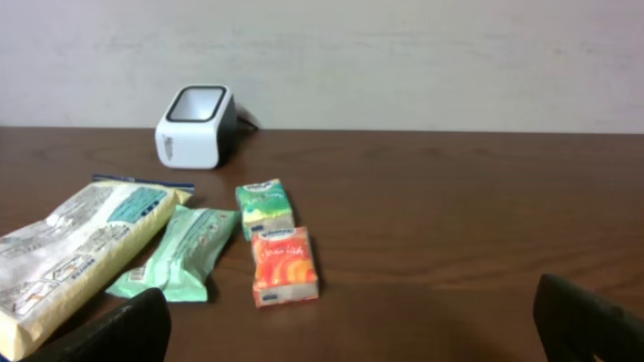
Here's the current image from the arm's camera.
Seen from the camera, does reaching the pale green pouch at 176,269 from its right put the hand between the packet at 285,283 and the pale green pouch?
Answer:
Yes.
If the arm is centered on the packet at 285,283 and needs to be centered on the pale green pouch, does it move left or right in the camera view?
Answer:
Left.
